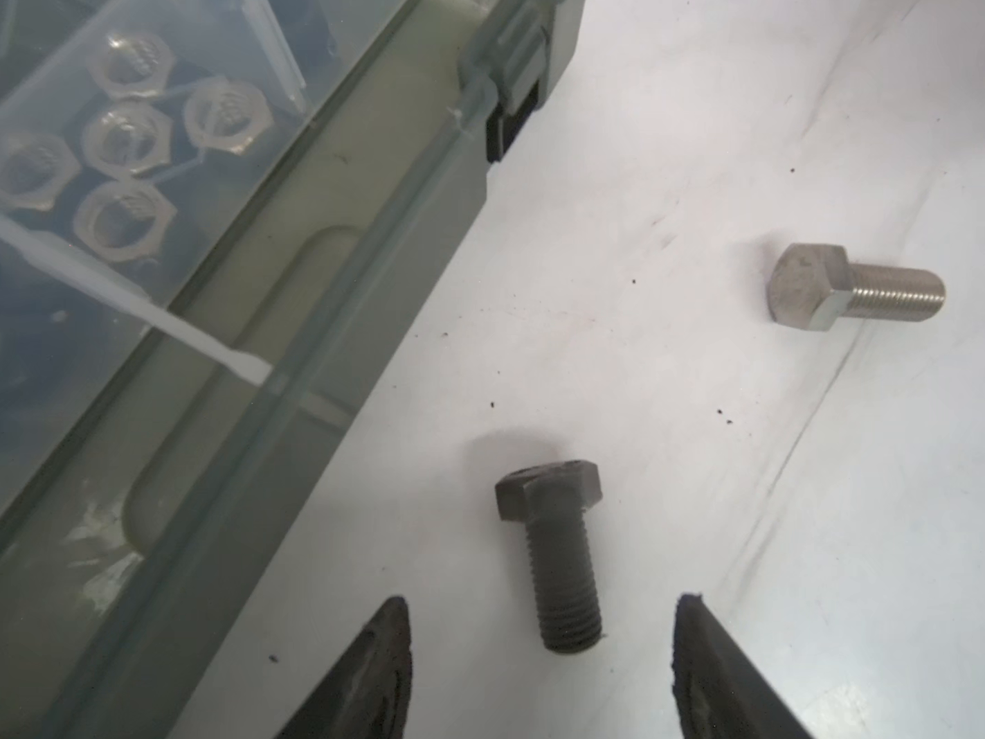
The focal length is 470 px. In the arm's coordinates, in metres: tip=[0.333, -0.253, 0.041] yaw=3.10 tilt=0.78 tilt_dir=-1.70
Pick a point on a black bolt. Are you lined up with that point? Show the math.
Black bolt: at (544, 496)
Where the gripper would land if lowered straight down: (534, 612)
Error right in the image ≈ 0.002 m
Error up in the image ≈ 0.024 m
Image right, in the arm's axes = (cos(yaw), sin(yaw)) = (cos(3.10), sin(3.10)) = (-0.999, 0.042)
Image up, in the arm's axes = (-sin(yaw), cos(yaw)) = (-0.042, -0.999)
Move = error right × image right + error up × image up = 0.002 × (-0.999, 0.042) + 0.024 × (-0.042, -0.999) = (-0.003, -0.024) m
Target = tip + move = (0.333, -0.253) + (-0.003, -0.024) = (0.330, -0.277) m
Length of the move = √((-0.003)² + (-0.024)²) = 0.024 m
Lined up (within 0.02 m)? 0.024 ≥ 0.02, so no
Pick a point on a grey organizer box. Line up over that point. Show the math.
Grey organizer box: at (46, 667)
Where the gripper would land if lowered straight down: (534, 612)
Error right in the image ≈ -0.115 m
Error up in the image ≈ -0.011 m
Image right, in the arm's axes = (cos(yaw), sin(yaw)) = (cos(3.10), sin(3.10)) = (-0.999, 0.042)
Image up, in the arm's axes = (-sin(yaw), cos(yaw)) = (-0.042, -0.999)
Move = error right × image right + error up × image up = -0.115 × (-0.999, 0.042) + (-0.011) × (-0.042, -0.999) = (0.115, 0.006) m
Target = tip + move = (0.333, -0.253) + (0.115, 0.006) = (0.448, -0.247) m
Length of the move = √(0.115² + 0.006²) = 0.115 m
Lined up before the move (within 0.02 m)? 0.115 ≥ 0.02, so no
